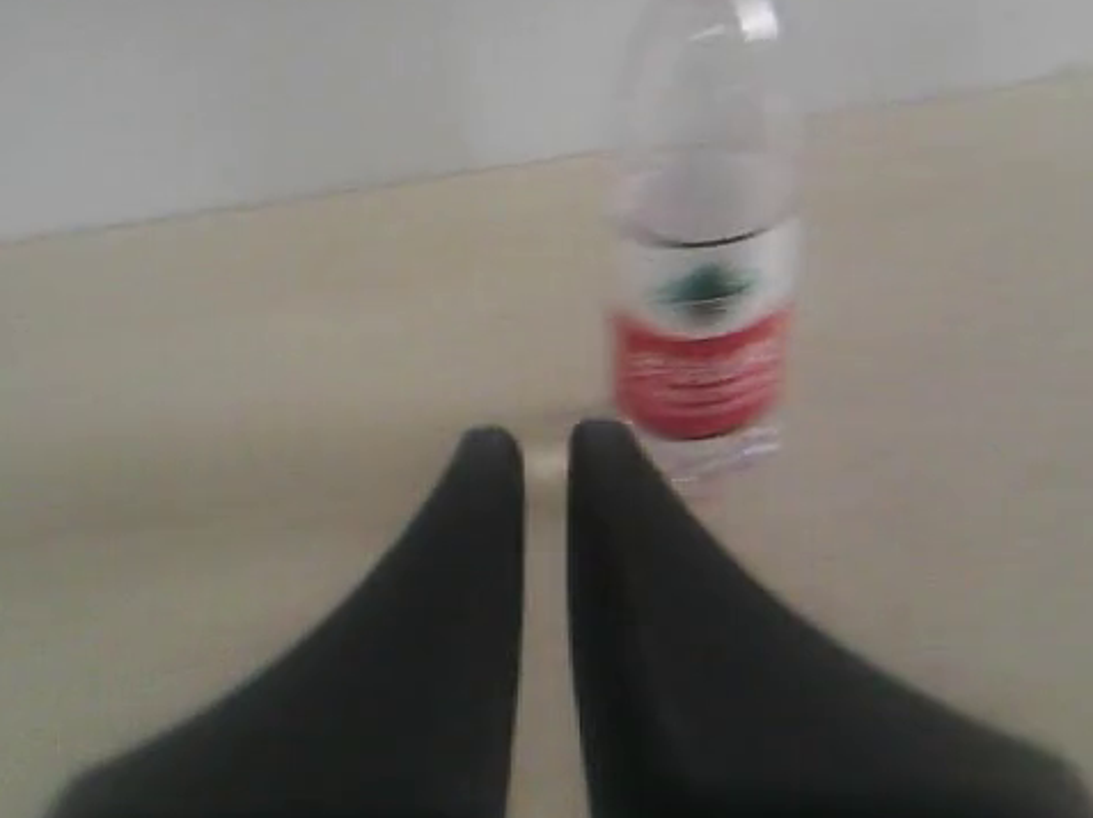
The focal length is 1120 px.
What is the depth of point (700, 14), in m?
0.344
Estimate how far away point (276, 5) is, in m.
0.596
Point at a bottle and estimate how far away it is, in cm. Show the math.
Pixel: (709, 205)
Opposite edges: (617, 185), (798, 185)
Apparent size = 798 - 617 = 181 px
True size ~ 6.2 cm
Depth = focal length * true size / apparent size = 1120 * 6.2 / 181 = 38.4 cm
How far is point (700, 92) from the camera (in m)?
0.355
